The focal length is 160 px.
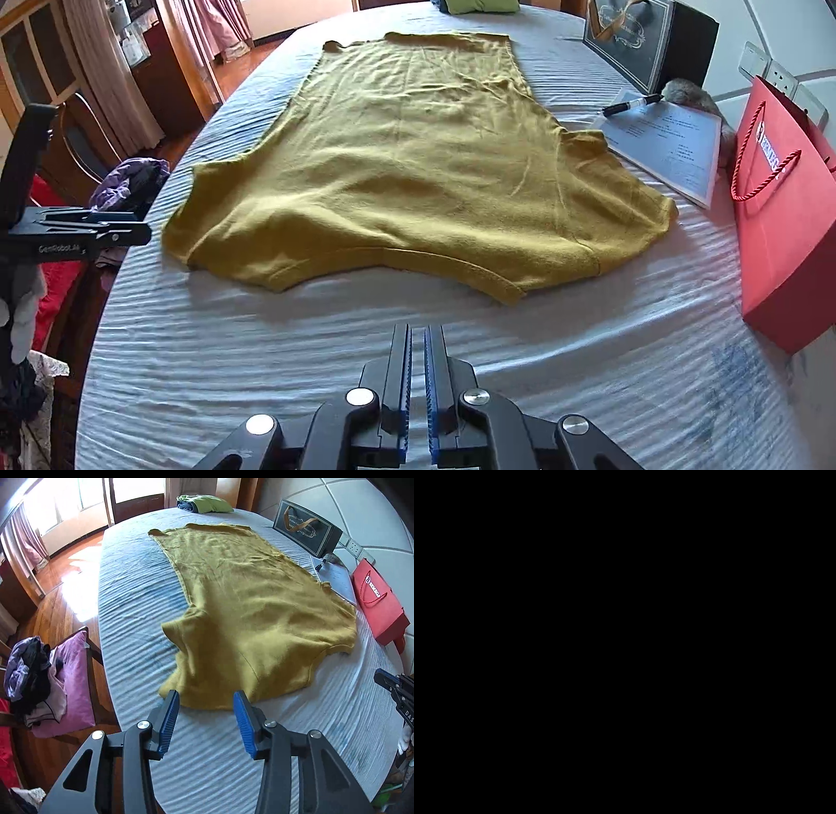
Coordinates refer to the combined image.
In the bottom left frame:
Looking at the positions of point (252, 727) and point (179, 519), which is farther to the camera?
point (179, 519)

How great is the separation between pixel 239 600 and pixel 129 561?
10.96 inches

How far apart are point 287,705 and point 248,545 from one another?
1.381 feet

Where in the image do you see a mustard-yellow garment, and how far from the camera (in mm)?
[245,594], 260 mm

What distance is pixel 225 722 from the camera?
168mm

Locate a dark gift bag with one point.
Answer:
(307, 532)

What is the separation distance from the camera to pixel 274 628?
0.747ft

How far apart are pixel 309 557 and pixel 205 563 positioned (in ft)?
1.472

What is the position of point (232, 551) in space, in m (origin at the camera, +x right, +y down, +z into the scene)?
(0.068, -0.258, 0.338)

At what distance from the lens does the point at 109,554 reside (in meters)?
0.332

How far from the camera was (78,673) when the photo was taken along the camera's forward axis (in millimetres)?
445

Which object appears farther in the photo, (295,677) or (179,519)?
(179,519)

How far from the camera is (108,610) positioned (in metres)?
0.232

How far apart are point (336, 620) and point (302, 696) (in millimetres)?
224

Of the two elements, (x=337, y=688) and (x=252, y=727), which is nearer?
(x=252, y=727)

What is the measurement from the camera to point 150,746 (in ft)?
0.214

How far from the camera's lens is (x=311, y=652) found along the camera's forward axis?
20.4 centimetres

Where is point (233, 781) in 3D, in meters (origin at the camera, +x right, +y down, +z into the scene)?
(0.032, 0.144, 0.135)

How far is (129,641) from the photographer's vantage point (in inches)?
8.16
